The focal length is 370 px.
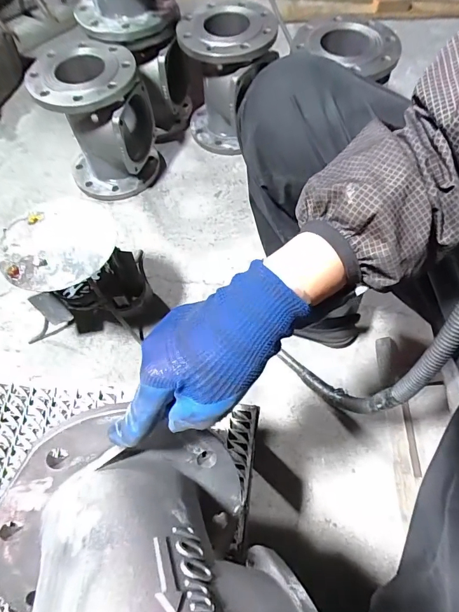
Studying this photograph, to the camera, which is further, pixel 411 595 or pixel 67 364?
pixel 67 364

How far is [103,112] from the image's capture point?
72.8 cm

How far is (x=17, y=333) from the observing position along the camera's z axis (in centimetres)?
73.1

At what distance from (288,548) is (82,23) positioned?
3.449ft

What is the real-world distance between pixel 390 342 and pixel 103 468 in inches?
21.68

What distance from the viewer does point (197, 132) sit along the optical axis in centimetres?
100.0

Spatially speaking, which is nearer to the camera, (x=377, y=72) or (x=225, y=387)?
(x=225, y=387)

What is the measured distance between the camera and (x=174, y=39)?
798 millimetres

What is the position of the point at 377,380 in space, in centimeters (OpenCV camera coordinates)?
(26.9, 13.4, 67.4)

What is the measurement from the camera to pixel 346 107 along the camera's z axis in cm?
35.0

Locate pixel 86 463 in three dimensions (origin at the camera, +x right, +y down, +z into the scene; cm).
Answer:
(-11.8, 13.0, 30.8)

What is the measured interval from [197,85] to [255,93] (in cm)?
70.2

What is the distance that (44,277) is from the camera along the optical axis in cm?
50.7

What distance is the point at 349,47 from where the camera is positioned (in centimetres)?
75.5

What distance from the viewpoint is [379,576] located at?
1.767ft

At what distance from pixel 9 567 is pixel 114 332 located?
0.467 meters

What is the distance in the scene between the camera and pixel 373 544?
557 mm

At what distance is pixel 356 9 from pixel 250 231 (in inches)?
38.21

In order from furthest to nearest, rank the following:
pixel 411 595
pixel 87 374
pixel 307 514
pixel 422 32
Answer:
pixel 422 32 → pixel 87 374 → pixel 307 514 → pixel 411 595

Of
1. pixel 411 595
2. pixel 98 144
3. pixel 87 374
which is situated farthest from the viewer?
pixel 98 144

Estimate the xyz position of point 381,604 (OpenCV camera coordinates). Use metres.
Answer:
(0.117, 0.230, 0.287)

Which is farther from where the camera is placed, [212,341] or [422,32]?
[422,32]

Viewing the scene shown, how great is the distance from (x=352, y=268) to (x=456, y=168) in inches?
3.46
